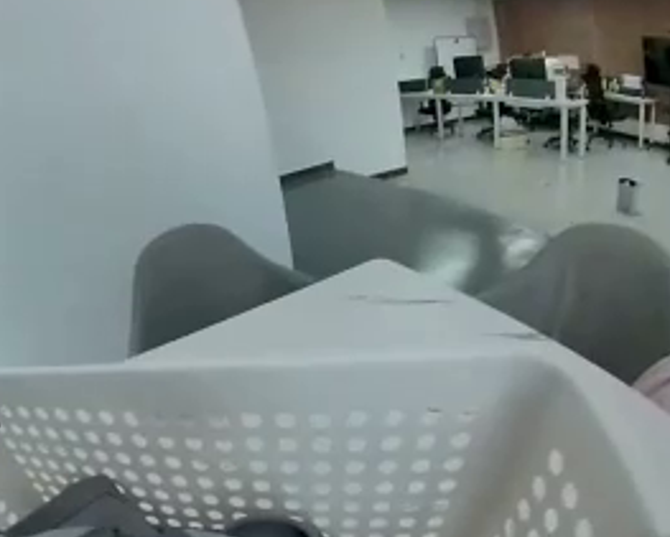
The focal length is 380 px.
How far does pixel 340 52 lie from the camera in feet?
14.730

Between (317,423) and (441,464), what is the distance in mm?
68

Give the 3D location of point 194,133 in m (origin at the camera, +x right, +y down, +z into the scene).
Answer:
(-0.443, -0.480, 1.275)

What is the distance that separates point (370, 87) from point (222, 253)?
443.4cm

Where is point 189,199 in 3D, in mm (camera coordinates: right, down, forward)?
(-489, -257, 1317)

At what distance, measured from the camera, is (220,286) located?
889 mm

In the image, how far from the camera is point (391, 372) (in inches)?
6.82

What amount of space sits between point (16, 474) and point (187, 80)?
4.345ft

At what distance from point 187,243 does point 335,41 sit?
435.9cm

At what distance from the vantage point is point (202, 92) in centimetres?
126.2

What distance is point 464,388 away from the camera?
0.601 ft

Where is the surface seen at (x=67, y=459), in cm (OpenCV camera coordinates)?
(-15.5, 11.8, 17.7)

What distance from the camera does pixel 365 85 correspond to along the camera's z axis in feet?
15.531

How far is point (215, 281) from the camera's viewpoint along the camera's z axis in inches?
34.83

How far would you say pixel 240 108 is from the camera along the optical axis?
1.364 m

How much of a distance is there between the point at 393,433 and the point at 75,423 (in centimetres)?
17.0

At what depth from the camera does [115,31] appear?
3.350ft
